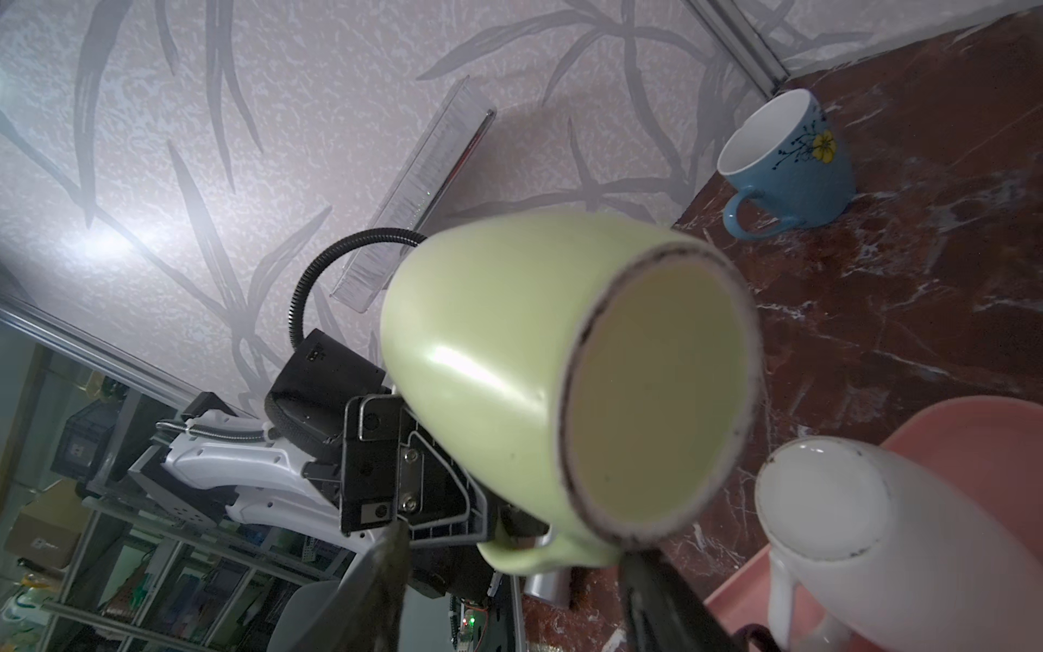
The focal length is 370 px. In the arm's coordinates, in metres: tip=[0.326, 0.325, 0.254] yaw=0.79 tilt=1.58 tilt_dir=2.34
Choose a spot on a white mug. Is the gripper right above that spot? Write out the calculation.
White mug: pixel (914, 569)
Where the gripper would land: (551, 565)
Gap right in the image ≈ 0.056 m
Gap up in the image ≈ 0.023 m
Image right, in the arm's axes = (cos(yaw), sin(yaw)) = (cos(0.79), sin(0.79)) = (0.704, 0.710)
Image up, in the arm's axes = (-sin(yaw), cos(yaw)) = (-0.710, 0.704)
Move = gap right × image right + gap up × image up = 0.056 × (0.704, 0.710) + 0.023 × (-0.710, 0.704) = (0.023, 0.056) m
New position = tip + move = (0.326, 0.325) + (0.023, 0.056) = (0.349, 0.381) m
Distance to move = √(0.023² + 0.056²) = 0.061 m
Lined up (within 0.02 m)? 0.061 ≥ 0.02, so no
